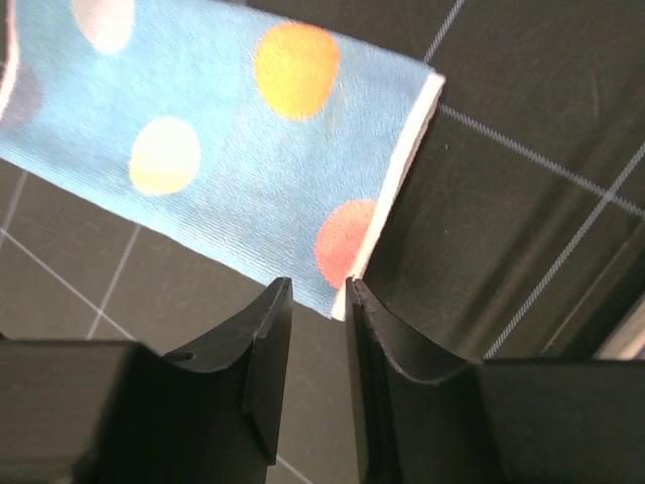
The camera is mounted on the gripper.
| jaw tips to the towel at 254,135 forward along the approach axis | 97 millimeters. |
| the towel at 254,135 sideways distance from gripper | 35 millimeters to the left. |
